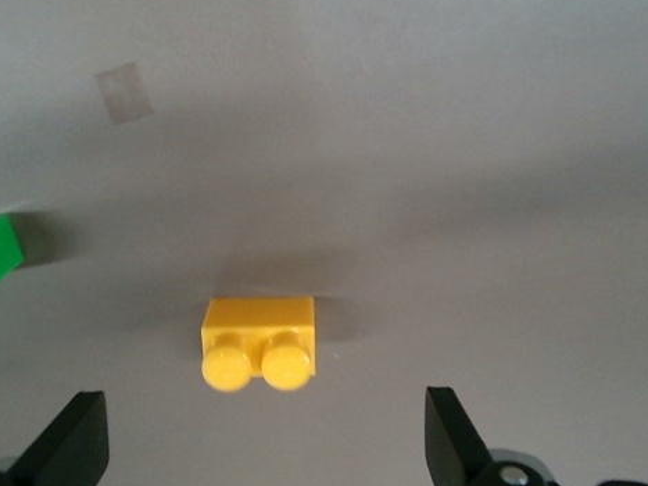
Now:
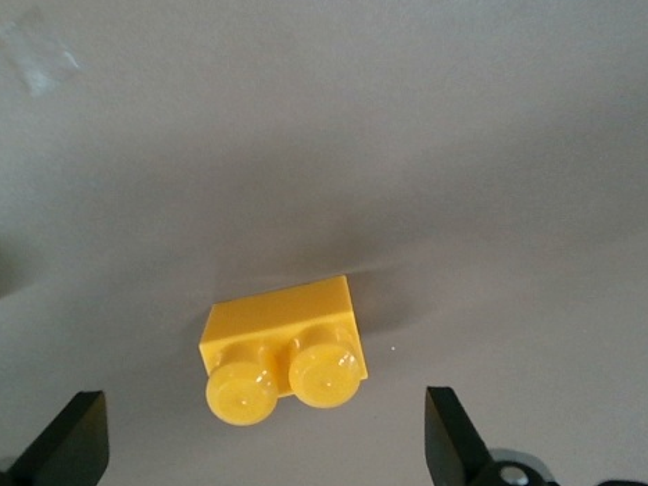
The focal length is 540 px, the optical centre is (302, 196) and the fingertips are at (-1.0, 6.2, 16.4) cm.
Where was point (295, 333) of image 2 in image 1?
[270, 334]
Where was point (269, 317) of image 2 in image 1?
[253, 317]
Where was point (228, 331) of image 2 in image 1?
[222, 322]
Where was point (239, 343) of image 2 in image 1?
[229, 333]
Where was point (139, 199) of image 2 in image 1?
[173, 209]
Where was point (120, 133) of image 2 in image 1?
[170, 161]
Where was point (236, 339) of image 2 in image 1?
[228, 329]
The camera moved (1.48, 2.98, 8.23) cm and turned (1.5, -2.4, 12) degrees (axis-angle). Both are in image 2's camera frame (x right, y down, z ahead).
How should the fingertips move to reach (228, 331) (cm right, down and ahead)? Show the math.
Match in image 1: (222, 322)
Lens distortion: small
Without the rotation = (222, 322) rotated by (-1.5, 2.4, -12) degrees = (274, 348)
Disparity in x = 274 − 228 = 46 px
Pixels from centre = 274 − 302 = -28 px
Depth = (focal length × move right − pixels from centre × move ahead) ÷ disparity = (540 × 1.48 − (-28) × 8.23) ÷ 46 = (799.2 − (-230.44)) ÷ 46 = 1029.64 ÷ 46 = 22.4 cm
Right of the camera = (x − centre x) × depth ÷ focal length = (228 − 302) × 22.4 ÷ 540 = -3.1 cm
Down from the camera = (y − centre y) × depth ÷ focal length = (331 − 196) × 22.4 ÷ 540 = 5.6 cm
Offset = (right, down, depth) − fingertips = (-3.1, 5.6, 22.4) − (-1.0, 6.2, 16.4) = (-2.1, -0.6, 6.0) cm
Between the fingers? no
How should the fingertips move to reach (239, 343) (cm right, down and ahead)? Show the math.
Match in image 1: (229, 333)
Lens distortion: small
Without the rotation = (229, 333) rotated by (-1.5, 2.4, -12) degrees = (283, 357)
Disparity in x = 283 − 239 = 44 px
Pixels from centre = 283 − 302 = -19 px
Depth = (focal length × move right − pixels from centre × move ahead) ÷ disparity = (540 × 1.48 − (-19) × 8.23) ÷ 44 = (799.2 − (-156.37)) ÷ 44 = 955.57 ÷ 44 = 21.7 cm
Right of the camera = (x − centre x) × depth ÷ focal length = (239 − 302) × 21.7 ÷ 540 = -2.5 cm
Down from the camera = (y − centre y) × depth ÷ focal length = (343 − 196) × 21.7 ÷ 540 = 5.9 cm
Offset = (right, down, depth) − fingertips = (-2.5, 5.9, 21.7) − (-1.0, 6.2, 16.4) = (-1.5, -0.3, 5.3) cm
Between the fingers? no
